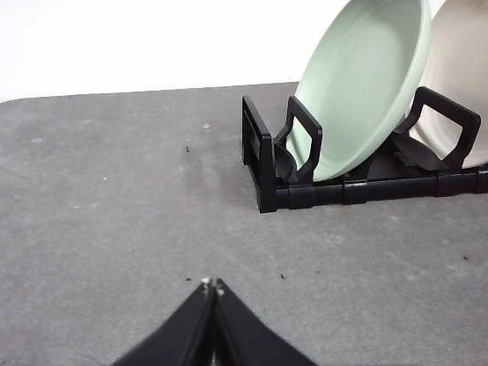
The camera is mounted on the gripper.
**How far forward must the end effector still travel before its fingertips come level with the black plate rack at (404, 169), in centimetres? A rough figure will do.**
31 centimetres

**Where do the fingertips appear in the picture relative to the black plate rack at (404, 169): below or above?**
below

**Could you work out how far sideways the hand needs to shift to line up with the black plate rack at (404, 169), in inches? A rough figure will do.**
right by 8 inches

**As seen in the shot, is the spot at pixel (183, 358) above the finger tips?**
no

